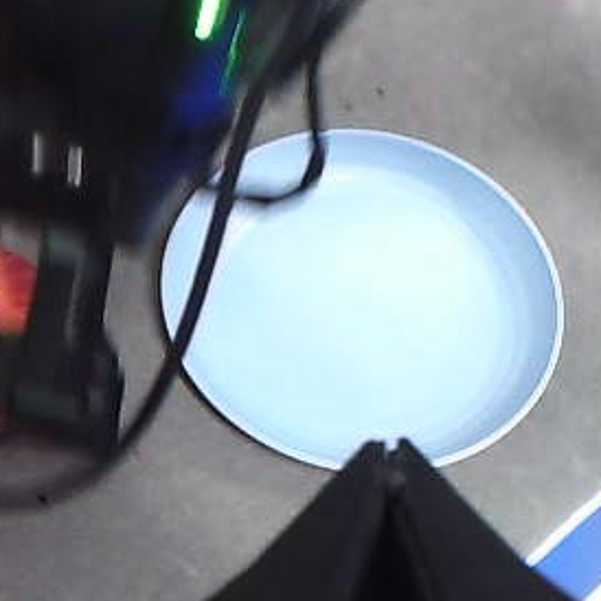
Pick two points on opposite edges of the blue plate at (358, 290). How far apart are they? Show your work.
Real size ≈ 17.6 cm
Edge pixels: (218, 258), (558, 361)
Size in pixels = sqrt((558 - 218)^2 + (361 - 258)^2) = 355 px
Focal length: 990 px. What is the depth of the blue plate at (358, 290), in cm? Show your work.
Depth = focal length * real size / size in pixels = 990 * 17.6 / 355 = 49.1 cm
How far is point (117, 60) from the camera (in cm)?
26.9
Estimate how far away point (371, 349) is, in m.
0.485
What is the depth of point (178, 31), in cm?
26.7
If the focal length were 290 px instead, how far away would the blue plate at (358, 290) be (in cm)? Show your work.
Depth = focal length * real size / size in pixels = 290 * 17.6 / 355 = 14.4 cm
